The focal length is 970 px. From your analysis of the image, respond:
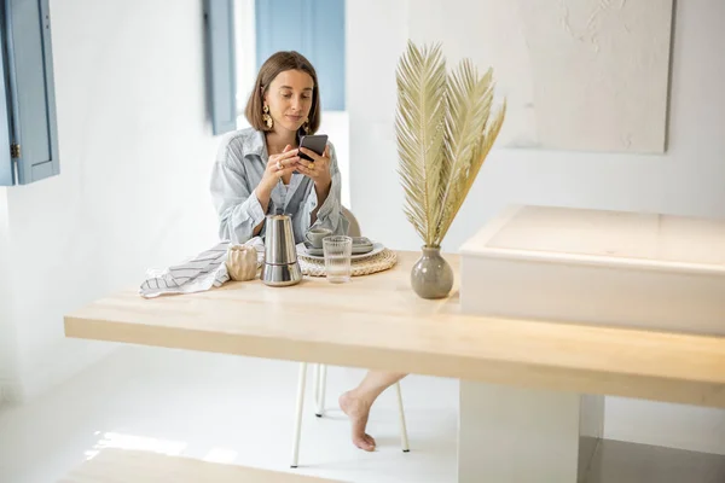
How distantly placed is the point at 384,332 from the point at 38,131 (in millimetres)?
2361

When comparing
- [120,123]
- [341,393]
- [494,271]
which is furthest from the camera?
[120,123]

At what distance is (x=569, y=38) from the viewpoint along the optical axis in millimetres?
4289

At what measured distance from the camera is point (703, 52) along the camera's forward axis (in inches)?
164

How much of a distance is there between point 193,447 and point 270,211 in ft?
2.98

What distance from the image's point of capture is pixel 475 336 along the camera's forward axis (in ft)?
6.95

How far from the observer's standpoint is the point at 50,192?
13.9ft

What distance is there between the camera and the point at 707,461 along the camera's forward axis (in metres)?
2.79

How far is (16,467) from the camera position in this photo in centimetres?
342

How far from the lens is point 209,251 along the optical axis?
2.71 metres

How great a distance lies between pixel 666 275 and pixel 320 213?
1406mm

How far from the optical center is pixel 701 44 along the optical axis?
4.16 metres

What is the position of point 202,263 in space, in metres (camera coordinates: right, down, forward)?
(-0.43, 0.06, 2.60)

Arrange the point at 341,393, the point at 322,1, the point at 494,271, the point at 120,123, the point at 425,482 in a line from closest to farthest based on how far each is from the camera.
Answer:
the point at 494,271 → the point at 425,482 → the point at 341,393 → the point at 120,123 → the point at 322,1

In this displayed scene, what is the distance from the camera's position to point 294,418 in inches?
146

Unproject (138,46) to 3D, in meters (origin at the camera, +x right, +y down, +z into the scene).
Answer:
(-1.14, -0.99, 4.95)

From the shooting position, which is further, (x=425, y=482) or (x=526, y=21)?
(x=526, y=21)

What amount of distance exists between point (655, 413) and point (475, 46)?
1.79 meters

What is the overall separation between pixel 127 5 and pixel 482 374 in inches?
137

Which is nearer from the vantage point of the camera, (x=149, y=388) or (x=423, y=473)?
(x=423, y=473)

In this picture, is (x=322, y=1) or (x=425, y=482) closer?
(x=425, y=482)

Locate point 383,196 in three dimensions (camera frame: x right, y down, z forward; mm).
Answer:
(103, -220, 4711)

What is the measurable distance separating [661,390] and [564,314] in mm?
370
